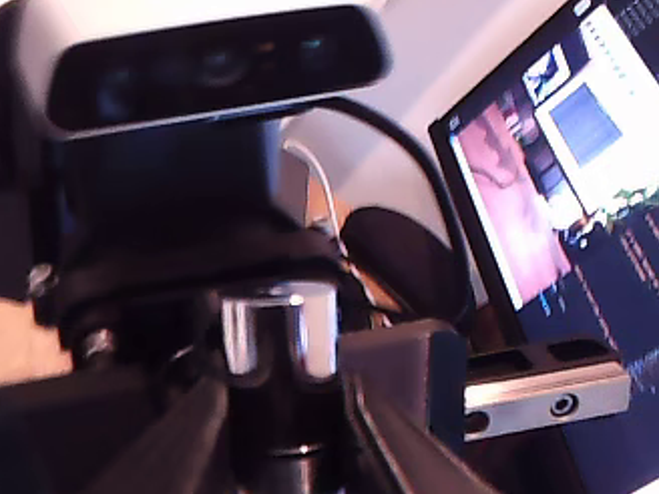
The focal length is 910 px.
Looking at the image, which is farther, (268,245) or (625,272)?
(625,272)

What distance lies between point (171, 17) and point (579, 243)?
0.595 meters

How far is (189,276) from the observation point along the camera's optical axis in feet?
0.644

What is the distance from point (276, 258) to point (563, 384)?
0.068 metres

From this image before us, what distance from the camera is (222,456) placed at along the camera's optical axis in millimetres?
113

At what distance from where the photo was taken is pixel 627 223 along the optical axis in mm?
674

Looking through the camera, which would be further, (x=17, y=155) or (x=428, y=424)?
(x=17, y=155)

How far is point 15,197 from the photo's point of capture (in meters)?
0.250

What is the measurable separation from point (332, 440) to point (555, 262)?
630mm

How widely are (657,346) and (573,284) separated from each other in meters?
0.098

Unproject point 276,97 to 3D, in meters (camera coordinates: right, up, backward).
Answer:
(-0.010, 0.029, -0.173)

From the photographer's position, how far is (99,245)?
213mm

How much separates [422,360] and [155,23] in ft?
0.258

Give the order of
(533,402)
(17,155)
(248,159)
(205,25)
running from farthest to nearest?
(17,155), (248,159), (533,402), (205,25)

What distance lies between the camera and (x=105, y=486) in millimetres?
95

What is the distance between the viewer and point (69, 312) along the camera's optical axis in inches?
7.55

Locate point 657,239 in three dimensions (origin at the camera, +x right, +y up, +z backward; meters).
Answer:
(0.224, 0.005, -0.644)

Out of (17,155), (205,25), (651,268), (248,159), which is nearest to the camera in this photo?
(205,25)

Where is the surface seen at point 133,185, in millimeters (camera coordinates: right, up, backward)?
(-47, 15, -217)

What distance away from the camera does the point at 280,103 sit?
175 mm

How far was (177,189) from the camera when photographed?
8.75 inches

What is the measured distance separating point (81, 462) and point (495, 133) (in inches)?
28.86

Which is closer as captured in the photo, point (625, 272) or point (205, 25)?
point (205, 25)
